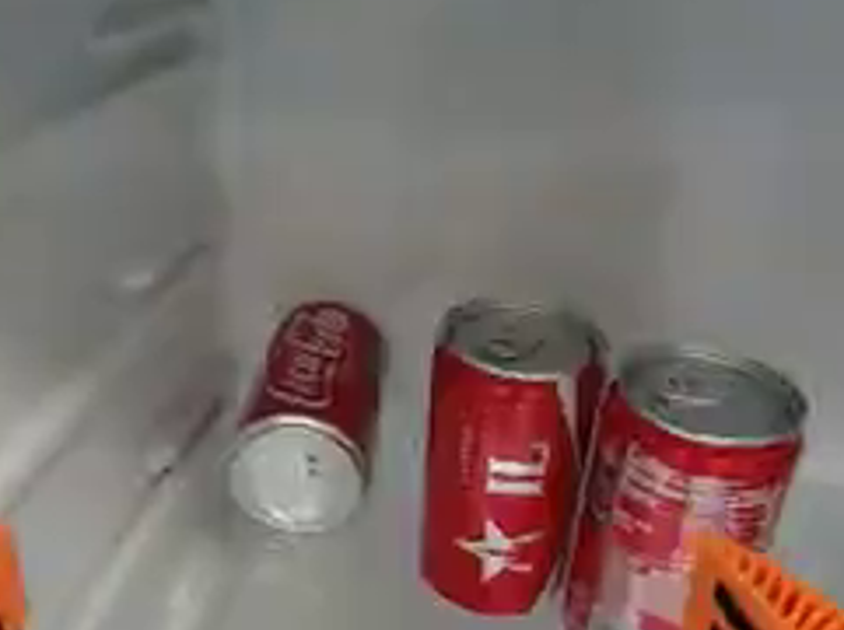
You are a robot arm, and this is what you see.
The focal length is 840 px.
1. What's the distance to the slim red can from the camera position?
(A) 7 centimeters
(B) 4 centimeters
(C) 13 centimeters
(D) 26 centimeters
(D) 26 centimeters
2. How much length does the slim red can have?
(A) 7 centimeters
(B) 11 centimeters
(B) 11 centimeters
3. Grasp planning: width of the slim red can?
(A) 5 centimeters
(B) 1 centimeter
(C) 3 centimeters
(A) 5 centimeters
